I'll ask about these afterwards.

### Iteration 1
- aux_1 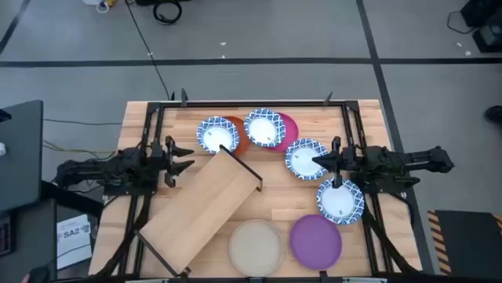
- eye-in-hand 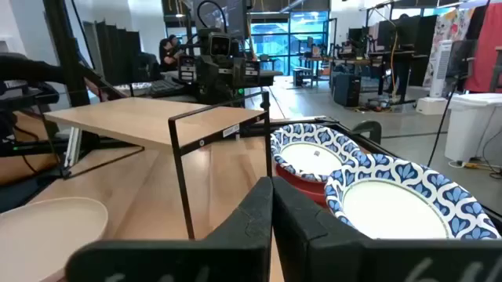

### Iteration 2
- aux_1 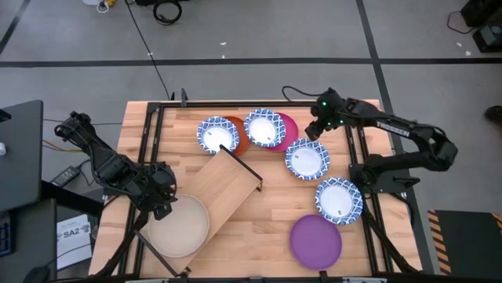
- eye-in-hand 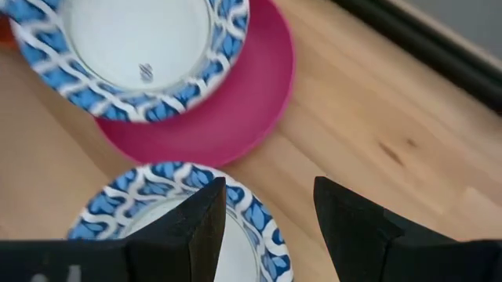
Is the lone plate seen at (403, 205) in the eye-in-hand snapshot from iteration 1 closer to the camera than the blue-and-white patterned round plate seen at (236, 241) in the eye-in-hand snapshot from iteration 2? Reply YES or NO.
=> NO
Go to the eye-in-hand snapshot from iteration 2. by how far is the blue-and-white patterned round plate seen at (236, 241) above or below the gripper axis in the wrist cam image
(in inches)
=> Down: 4.1 in
